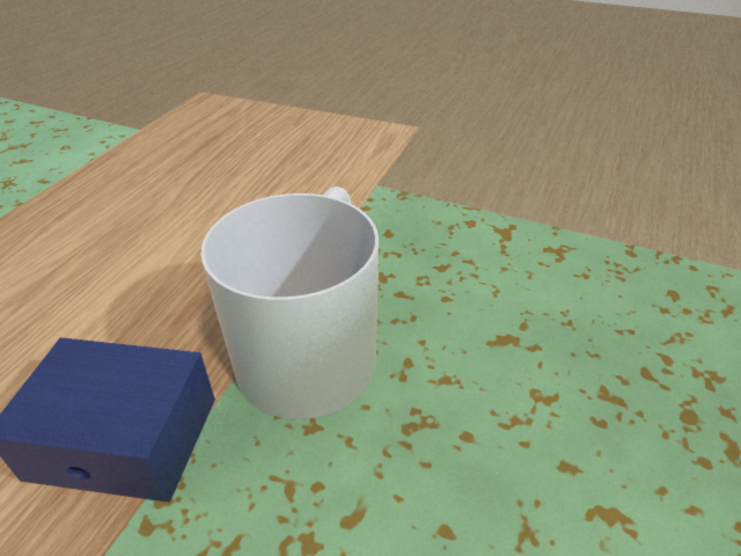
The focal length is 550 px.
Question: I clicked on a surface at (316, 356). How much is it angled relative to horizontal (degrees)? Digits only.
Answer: 89

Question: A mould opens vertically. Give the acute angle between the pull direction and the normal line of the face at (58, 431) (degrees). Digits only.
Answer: 0

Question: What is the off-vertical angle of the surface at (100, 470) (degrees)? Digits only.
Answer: 0

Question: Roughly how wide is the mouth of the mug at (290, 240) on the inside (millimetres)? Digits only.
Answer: 68

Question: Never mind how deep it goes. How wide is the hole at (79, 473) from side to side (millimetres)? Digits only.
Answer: 9

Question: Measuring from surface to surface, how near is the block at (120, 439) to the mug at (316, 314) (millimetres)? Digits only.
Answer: 11

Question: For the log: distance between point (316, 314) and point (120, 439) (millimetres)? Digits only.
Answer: 84

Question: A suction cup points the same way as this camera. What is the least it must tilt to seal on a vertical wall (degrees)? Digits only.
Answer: 40

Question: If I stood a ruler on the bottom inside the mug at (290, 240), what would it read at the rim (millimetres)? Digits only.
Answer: 67

